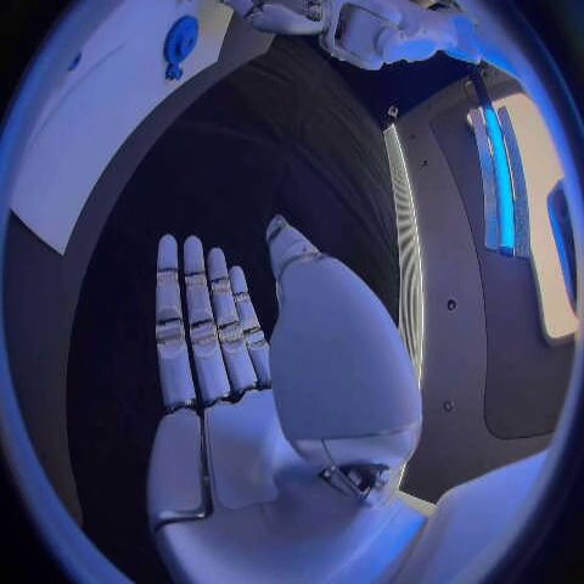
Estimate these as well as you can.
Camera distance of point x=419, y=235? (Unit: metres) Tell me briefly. Approximately 1.23 meters.
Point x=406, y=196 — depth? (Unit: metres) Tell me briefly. The camera is 1.31 meters from point x=406, y=196.
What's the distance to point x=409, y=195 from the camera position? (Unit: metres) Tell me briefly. That's 1.31 meters.
